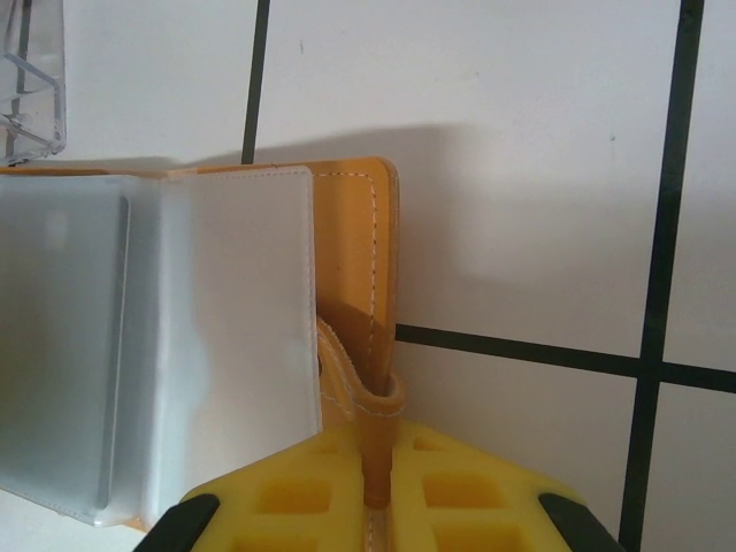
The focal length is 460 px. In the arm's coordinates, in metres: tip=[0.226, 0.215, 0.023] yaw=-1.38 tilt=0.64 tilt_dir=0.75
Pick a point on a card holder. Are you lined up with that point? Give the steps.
Card holder: pixel (359, 265)
Going straight down, the gripper lands at: (399, 431)
Error right in the image: about -0.001 m
Error up in the image: about 0.038 m
Image right, in the arm's axes = (cos(yaw), sin(yaw)) = (cos(-1.38), sin(-1.38)) = (0.190, -0.982)
Image up, in the arm's axes = (-sin(yaw), cos(yaw)) = (0.982, 0.190)
Move = error right * image right + error up * image up = -0.001 * (0.190, -0.982) + 0.038 * (0.982, 0.190) = (0.037, 0.008) m
Goal = tip + move = (0.226, 0.215) + (0.037, 0.008) = (0.263, 0.223) m
Distance to move = sqrt(0.037^2 + 0.008^2) = 0.038 m
Lined up (within 0.02 m)? 0.038 >= 0.02, so no
